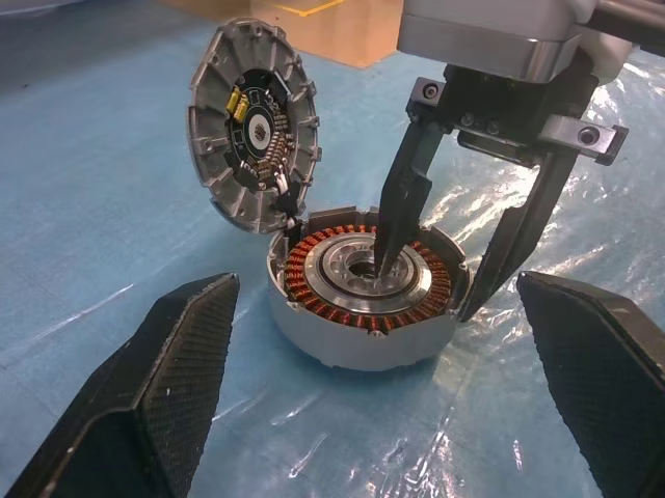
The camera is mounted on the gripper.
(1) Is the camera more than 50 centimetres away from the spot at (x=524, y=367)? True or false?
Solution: false
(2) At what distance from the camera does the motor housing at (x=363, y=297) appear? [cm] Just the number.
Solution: 17.8
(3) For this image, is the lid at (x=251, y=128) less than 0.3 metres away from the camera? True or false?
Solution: true
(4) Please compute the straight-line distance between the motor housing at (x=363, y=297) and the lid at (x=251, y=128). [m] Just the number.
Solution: 0.087
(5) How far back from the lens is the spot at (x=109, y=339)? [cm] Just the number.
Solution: 19.1
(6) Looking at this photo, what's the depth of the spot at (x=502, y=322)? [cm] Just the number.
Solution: 21.2
